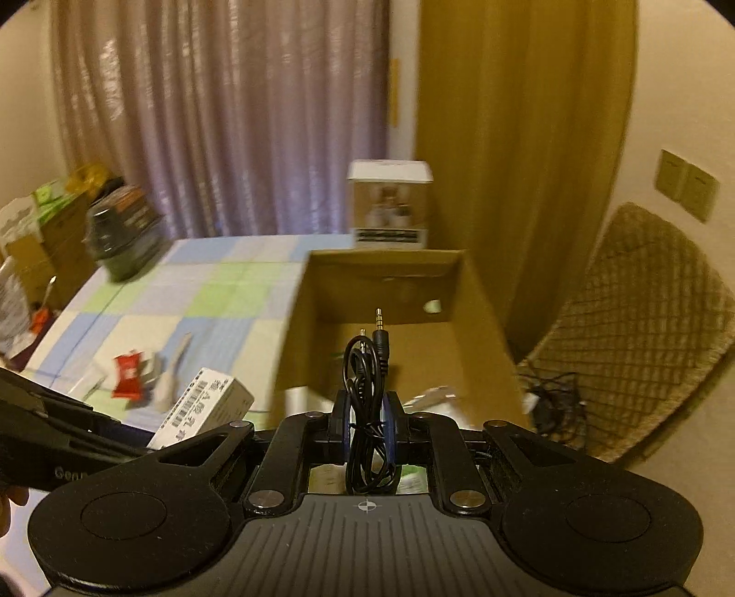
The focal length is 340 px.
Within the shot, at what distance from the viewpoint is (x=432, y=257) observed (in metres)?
0.449

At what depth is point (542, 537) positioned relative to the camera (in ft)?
0.142

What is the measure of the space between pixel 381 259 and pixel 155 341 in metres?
0.393

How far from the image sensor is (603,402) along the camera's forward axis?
58.5 centimetres

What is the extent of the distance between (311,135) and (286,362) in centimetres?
132.8

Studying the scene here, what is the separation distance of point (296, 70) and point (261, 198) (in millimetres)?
637

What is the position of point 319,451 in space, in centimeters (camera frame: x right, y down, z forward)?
(-1.2, 3.6, 8.9)

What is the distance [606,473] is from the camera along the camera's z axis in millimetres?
56

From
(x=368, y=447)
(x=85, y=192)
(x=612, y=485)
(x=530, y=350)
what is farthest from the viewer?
(x=85, y=192)

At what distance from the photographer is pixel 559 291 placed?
84.7 centimetres

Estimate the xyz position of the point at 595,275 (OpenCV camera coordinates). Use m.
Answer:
(0.524, -0.098, 0.653)

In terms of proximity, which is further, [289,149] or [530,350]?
[289,149]

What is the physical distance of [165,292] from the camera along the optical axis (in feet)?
1.969

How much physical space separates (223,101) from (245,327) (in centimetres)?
126.7

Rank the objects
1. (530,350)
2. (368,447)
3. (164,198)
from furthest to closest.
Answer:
(164,198)
(530,350)
(368,447)

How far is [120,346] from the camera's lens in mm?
488

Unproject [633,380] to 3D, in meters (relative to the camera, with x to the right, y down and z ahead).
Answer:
(0.512, 0.118, 0.504)

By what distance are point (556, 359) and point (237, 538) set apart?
35.60 inches

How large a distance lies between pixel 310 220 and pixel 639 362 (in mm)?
1485

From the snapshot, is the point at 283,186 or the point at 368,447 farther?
the point at 283,186

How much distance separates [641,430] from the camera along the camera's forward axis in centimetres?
44.7

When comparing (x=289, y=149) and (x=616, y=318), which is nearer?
(x=616, y=318)

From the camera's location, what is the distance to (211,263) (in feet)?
2.202
